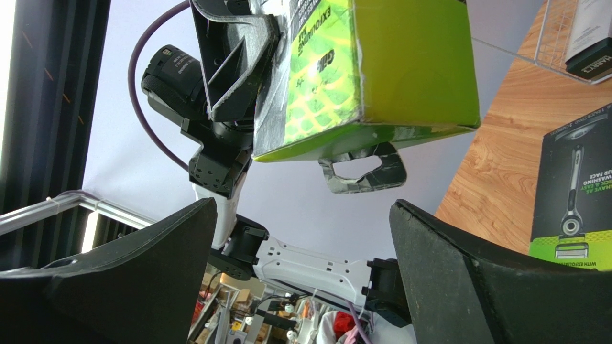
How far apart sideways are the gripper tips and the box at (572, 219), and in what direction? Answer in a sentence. That's 26.2 cm right.
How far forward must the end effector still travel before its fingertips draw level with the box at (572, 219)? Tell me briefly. 7.0 cm along the approach axis.
